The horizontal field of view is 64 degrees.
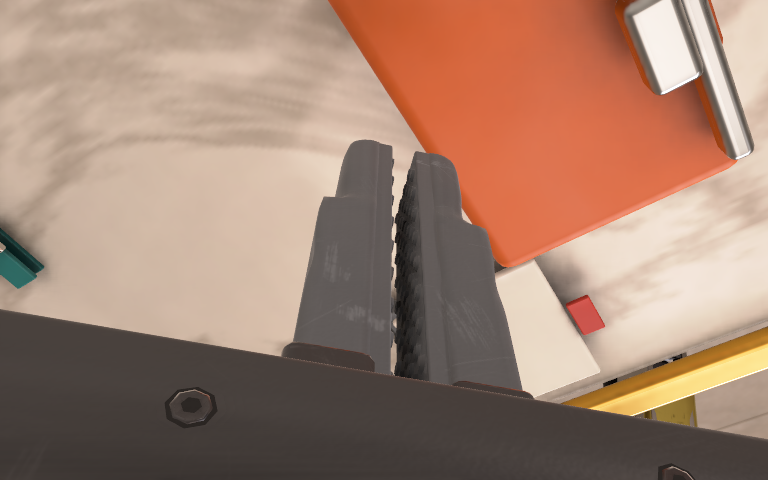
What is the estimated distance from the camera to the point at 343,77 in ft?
0.871

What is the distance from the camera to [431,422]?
0.063 m

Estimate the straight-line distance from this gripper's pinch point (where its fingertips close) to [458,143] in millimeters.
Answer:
55

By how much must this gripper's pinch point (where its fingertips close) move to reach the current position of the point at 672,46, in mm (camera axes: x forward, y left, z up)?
(5, -71, 35)

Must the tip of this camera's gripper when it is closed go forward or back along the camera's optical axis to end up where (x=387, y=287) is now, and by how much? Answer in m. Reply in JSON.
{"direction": "back", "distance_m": 0.051}

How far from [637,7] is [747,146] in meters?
0.061

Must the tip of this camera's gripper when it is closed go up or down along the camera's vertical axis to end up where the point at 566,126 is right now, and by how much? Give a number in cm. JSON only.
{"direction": "up", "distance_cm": 2.2}

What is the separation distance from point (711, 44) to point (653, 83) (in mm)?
19

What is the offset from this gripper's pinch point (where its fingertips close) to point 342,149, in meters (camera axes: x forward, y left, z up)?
(0.133, 0.022, 0.028)

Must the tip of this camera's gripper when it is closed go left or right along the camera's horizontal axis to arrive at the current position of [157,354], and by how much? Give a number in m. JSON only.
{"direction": "left", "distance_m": 0.026}

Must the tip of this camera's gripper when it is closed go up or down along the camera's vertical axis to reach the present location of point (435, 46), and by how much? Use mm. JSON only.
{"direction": "up", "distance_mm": 43}

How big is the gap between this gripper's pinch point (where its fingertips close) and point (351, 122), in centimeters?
13.2

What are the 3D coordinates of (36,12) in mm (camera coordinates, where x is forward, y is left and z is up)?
(253, 143, 93)

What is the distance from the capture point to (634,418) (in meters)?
0.071

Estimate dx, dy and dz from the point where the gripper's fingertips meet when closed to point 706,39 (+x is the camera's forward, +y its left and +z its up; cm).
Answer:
(1.2, -8.4, 3.9)

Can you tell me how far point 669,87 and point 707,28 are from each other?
0.018 metres

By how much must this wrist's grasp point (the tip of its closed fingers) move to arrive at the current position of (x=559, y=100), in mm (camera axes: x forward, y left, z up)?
(39, -52, 29)

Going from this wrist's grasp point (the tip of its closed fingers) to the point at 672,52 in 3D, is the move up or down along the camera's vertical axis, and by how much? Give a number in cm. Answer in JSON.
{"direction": "up", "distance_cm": 3.4}

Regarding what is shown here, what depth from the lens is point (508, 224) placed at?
0.217 m

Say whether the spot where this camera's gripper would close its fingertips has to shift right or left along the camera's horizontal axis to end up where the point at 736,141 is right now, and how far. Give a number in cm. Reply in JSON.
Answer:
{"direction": "right", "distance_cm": 10.1}
